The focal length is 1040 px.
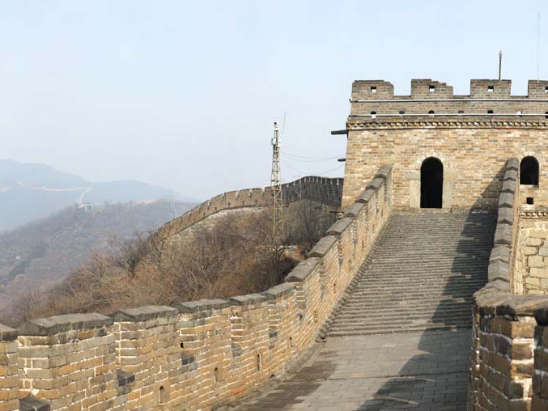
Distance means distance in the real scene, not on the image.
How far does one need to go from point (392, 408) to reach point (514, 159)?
1560 cm

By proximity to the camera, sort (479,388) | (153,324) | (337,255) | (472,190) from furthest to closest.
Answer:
1. (472,190)
2. (337,255)
3. (153,324)
4. (479,388)

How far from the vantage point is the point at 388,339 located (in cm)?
1771

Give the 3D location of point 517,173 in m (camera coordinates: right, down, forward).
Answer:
(6.02, -0.79, 26.04)

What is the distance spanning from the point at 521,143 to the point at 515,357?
21.2 metres

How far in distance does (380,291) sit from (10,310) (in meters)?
52.5

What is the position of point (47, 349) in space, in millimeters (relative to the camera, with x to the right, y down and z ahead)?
(-1850, 1181, 8420)

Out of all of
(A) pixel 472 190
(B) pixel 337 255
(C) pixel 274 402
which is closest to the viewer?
(C) pixel 274 402

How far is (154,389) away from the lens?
35.9 ft

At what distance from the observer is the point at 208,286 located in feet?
114

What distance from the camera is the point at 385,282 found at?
2096 cm

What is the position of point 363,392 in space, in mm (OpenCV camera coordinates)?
(1195, 2497, 13934)

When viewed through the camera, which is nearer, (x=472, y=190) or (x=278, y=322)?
(x=278, y=322)

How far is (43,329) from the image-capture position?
8372 millimetres

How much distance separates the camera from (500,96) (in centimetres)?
2773

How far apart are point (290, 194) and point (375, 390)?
93.4 feet

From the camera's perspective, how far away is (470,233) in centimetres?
2379

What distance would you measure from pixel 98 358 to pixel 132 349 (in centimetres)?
81

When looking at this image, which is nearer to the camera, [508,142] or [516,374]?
[516,374]

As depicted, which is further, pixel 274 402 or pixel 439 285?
pixel 439 285

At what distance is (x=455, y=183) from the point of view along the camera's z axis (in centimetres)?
2717

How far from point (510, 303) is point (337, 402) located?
6.54m

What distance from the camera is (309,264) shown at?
18.5 meters
